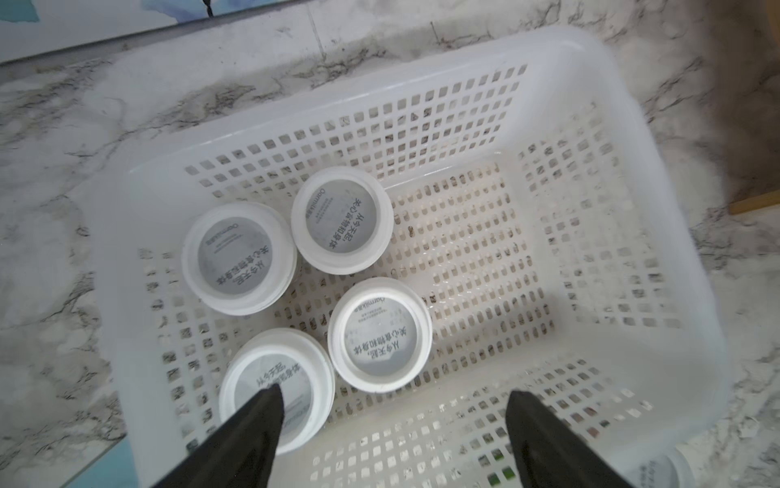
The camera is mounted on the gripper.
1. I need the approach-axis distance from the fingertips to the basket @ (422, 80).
14.3 centimetres.
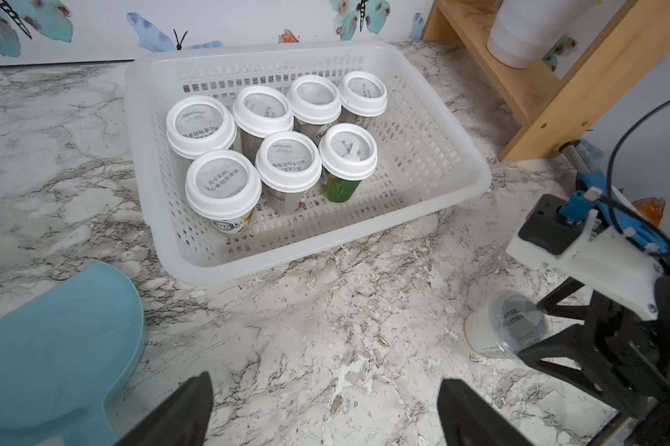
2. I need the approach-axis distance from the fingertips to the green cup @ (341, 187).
25.5 centimetres.
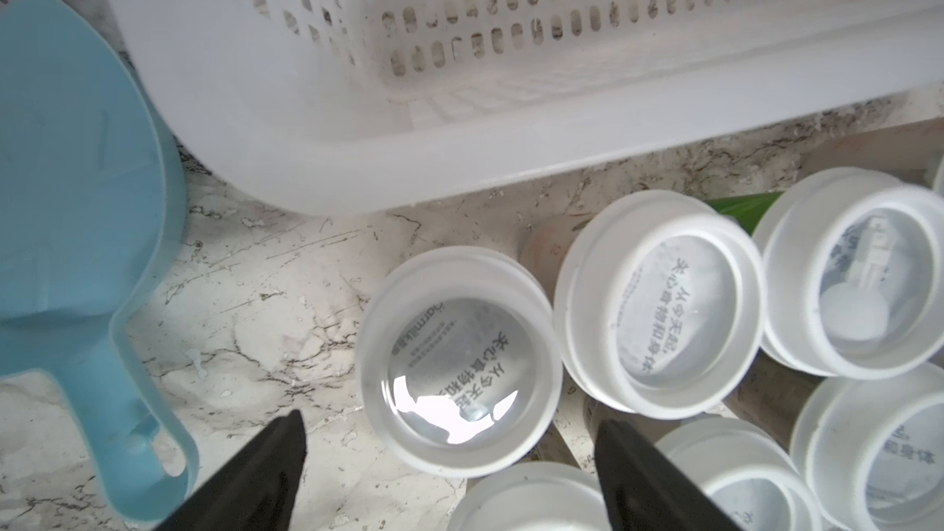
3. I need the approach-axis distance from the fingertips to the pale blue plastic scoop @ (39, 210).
8.7 centimetres.
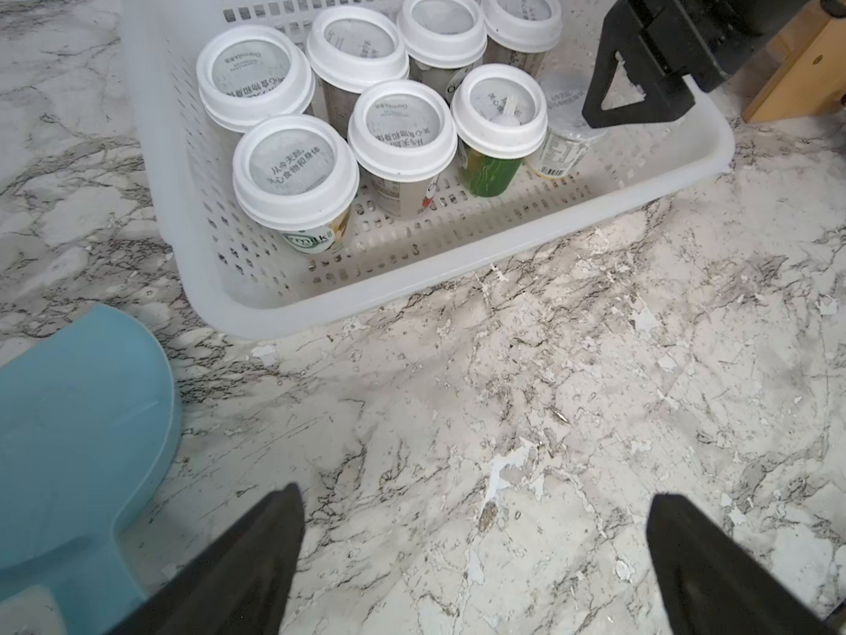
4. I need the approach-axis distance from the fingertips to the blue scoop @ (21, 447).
10.4 centimetres.
